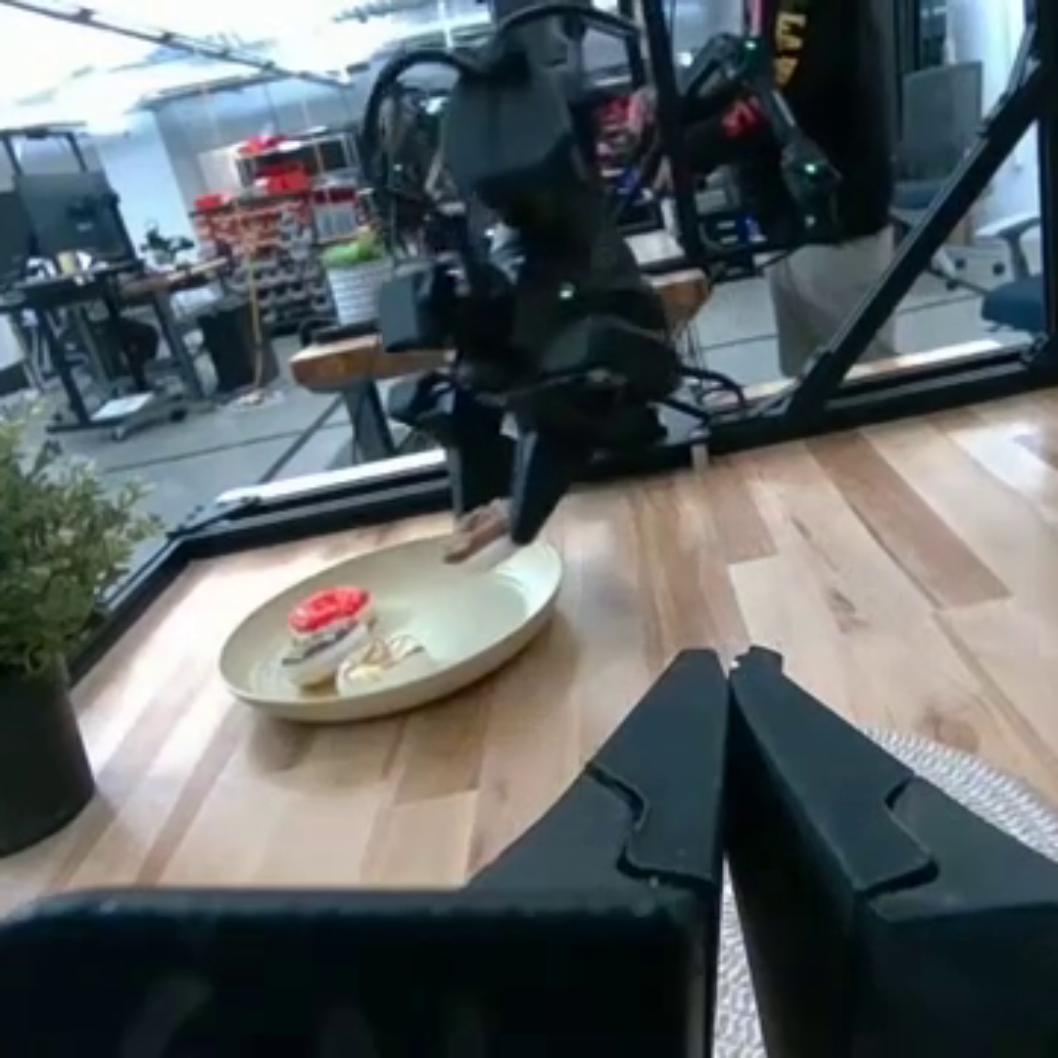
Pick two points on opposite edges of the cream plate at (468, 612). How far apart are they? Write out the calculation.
Actual span ≈ 19.3 cm
Edge pixels: (225, 677), (559, 582)
Apparent span = √((559 − 225)² + (677 − 582)²) = 347 px
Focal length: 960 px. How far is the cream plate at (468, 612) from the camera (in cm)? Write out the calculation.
Depth = focal length × actual span / apparent span = 960 × 19.3 / 347 = 53.4 cm
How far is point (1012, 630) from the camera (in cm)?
45.3
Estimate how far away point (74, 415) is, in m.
4.019
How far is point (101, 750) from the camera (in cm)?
51.8
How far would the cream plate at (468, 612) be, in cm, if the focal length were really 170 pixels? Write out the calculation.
Depth = focal length × actual span / apparent span = 170 × 19.3 / 347 = 9.5 cm
